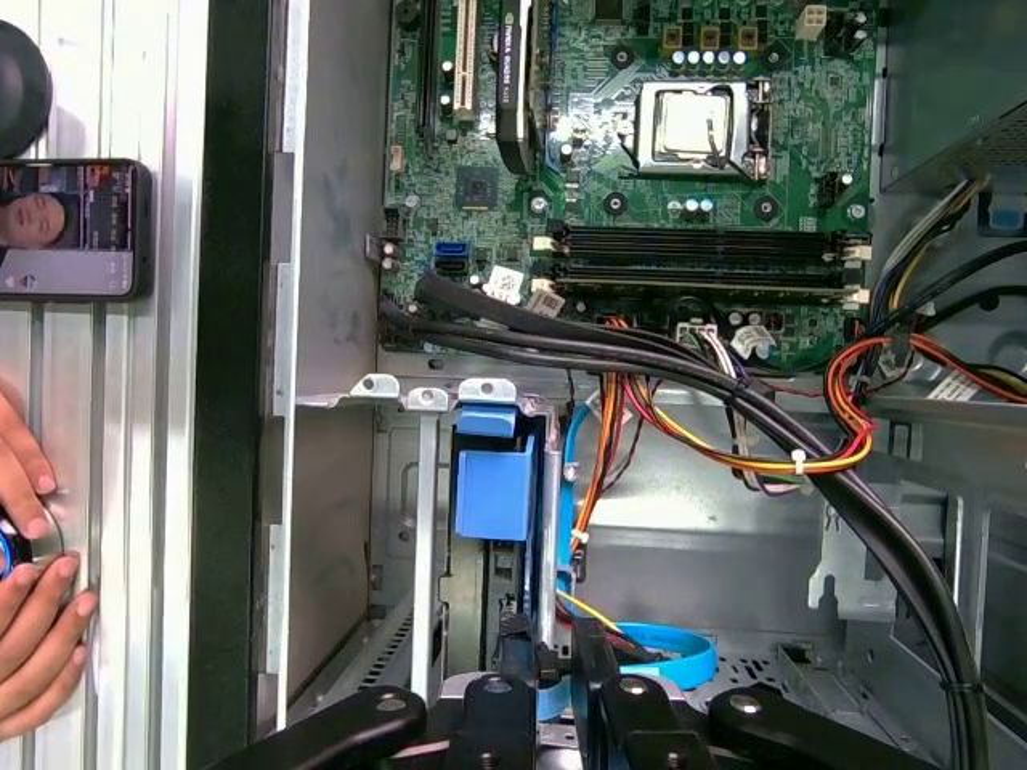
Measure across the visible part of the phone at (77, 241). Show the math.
Physical size ≈ 7.9 cm
Endpoints: (77, 159), (77, 300)
Size in the image = 300 - 159 = 141 px
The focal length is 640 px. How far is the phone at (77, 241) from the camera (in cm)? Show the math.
Depth = focal length × physical size / size in the image = 640 × 7.9 / 141 = 35.9 cm
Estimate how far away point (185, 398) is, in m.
0.36
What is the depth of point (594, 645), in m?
0.14
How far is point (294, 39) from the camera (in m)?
0.18
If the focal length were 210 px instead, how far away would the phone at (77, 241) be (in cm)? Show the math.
Depth = focal length × physical size / size in the image = 210 × 7.9 / 141 = 11.8 cm
